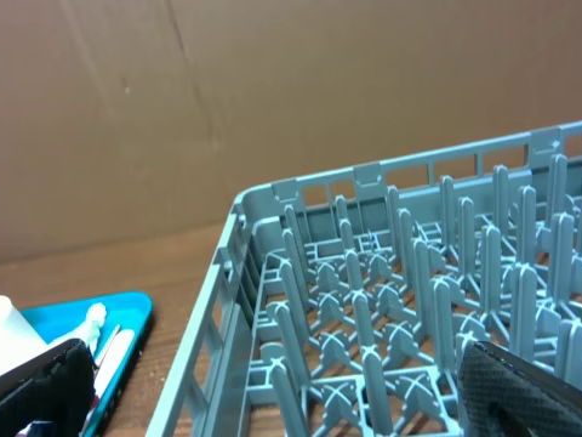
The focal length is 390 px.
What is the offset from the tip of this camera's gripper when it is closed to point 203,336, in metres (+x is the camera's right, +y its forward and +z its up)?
(-0.054, 0.161, -0.043)

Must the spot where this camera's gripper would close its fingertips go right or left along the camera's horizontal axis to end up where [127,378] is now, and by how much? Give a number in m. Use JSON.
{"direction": "left", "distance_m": 0.151}

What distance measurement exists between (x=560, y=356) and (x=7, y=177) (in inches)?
29.67

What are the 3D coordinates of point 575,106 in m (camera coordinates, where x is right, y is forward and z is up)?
(0.393, 0.552, 0.155)

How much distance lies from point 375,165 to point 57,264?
1.801 feet

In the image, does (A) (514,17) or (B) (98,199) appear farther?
(B) (98,199)

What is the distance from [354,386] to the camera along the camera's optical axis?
288mm

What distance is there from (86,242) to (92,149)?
0.572 feet

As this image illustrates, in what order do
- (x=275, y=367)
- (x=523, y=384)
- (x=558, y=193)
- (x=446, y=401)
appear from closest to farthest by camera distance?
(x=523, y=384)
(x=275, y=367)
(x=446, y=401)
(x=558, y=193)

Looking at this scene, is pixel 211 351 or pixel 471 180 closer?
pixel 211 351

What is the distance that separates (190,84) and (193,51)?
44mm

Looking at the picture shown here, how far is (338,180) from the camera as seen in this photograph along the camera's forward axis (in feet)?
1.47

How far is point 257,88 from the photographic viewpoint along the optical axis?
1.816 ft

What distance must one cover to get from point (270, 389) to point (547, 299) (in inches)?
9.41

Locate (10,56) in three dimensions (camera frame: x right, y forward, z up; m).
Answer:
(-0.401, 0.542, 0.232)

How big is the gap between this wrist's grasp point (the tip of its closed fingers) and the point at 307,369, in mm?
211

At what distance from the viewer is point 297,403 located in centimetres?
23.5

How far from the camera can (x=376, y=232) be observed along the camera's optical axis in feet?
1.54

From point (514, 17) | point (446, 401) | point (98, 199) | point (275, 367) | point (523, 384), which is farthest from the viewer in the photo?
point (98, 199)

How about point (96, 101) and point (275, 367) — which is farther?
point (96, 101)

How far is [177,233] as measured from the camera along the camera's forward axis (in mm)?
653

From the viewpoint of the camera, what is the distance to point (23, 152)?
607 mm

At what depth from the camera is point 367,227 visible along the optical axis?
472 millimetres

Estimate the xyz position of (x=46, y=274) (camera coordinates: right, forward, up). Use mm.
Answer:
(-396, 619, -91)

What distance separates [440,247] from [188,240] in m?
0.37

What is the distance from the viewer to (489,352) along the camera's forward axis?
0.09 meters

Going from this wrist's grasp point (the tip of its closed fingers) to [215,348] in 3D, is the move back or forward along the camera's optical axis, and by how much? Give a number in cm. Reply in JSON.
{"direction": "forward", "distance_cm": 18.5}
